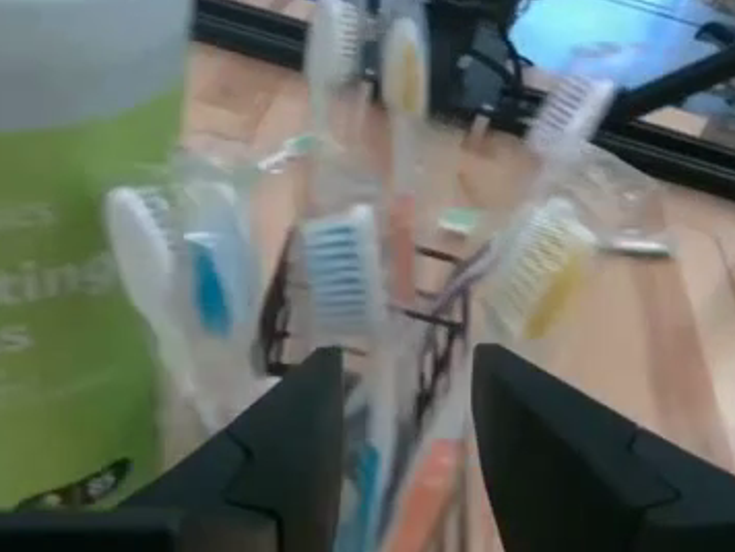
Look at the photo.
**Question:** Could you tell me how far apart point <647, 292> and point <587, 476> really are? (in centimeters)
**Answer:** about 43.3 centimeters

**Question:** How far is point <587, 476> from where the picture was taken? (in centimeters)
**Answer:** about 6.8 centimeters

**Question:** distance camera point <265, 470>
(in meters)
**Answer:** about 0.065 meters

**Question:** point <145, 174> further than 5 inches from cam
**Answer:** yes

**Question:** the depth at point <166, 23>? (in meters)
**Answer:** about 0.150 meters

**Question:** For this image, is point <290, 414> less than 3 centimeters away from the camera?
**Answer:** no

